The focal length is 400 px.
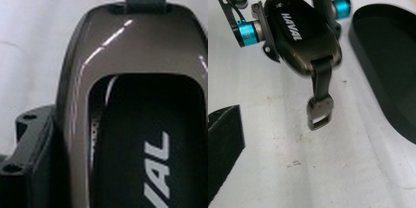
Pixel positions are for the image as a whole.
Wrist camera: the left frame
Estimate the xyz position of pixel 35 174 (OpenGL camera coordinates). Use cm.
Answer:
(-1.2, -1.2, -6.6)

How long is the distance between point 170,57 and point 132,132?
0.018 metres

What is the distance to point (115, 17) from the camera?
0.091 metres

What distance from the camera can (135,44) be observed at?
86 millimetres

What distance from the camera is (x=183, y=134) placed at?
0.081 m

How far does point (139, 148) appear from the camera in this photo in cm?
8.0

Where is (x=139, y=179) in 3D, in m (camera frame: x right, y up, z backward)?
(0.007, -0.015, -0.078)

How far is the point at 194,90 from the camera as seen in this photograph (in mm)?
84

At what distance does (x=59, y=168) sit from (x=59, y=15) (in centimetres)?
22.2

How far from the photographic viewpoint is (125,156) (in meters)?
0.080

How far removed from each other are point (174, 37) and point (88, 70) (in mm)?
20

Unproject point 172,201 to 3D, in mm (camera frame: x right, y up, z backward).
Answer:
(13, -19, -76)

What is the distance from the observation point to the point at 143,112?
8.4 centimetres

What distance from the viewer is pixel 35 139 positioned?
0.250ft

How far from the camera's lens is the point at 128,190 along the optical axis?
3.05 inches

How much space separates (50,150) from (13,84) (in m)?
0.194

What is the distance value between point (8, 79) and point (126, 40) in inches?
7.61
